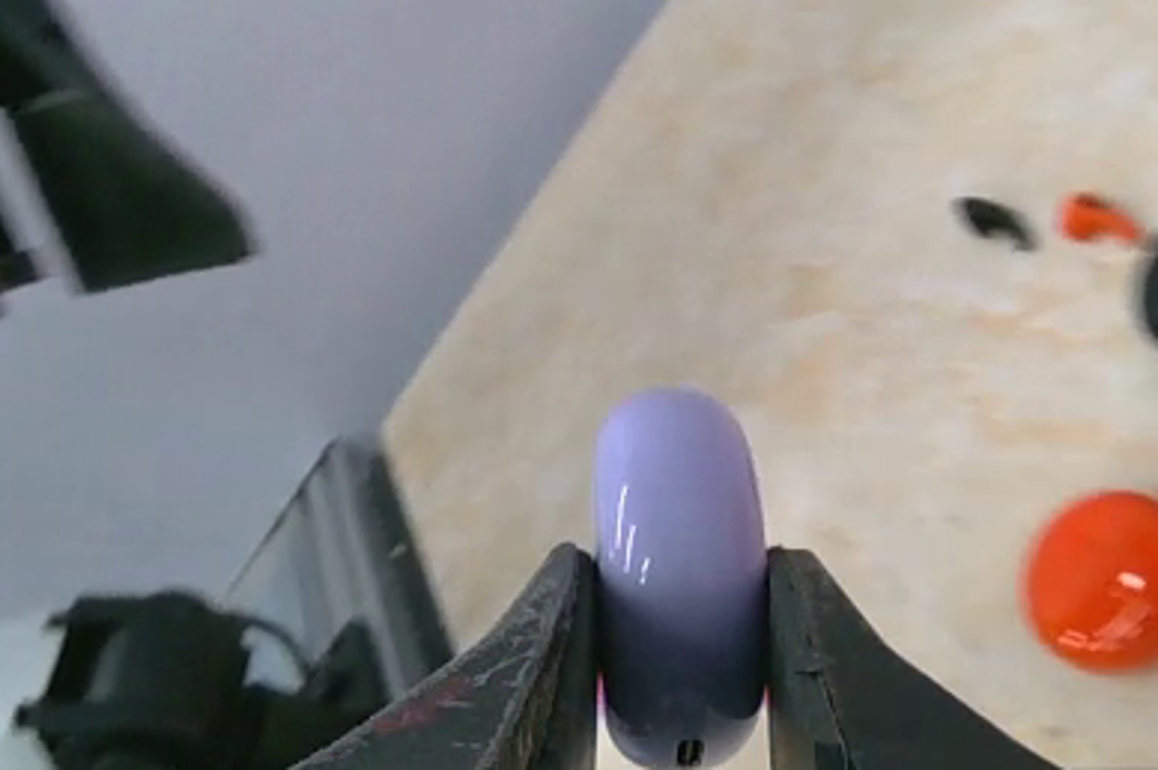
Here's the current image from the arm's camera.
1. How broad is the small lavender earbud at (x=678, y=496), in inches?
0.7 inches
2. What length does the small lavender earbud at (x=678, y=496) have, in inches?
1.8 inches
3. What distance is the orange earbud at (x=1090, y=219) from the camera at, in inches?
14.7 inches
